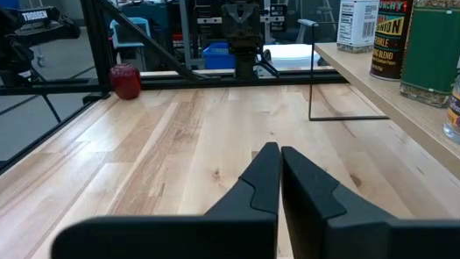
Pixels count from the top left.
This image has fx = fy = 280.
### Which side of the green-lidded jar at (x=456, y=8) would you tap to send it toward the middle of the picture, right or left?
(A) right
(B) left
(A)

### The green-lidded jar should sit in the middle of the final image. Trimming is not allowed, only adding canvas: which side, right or left?
(A) right
(B) left
(A)

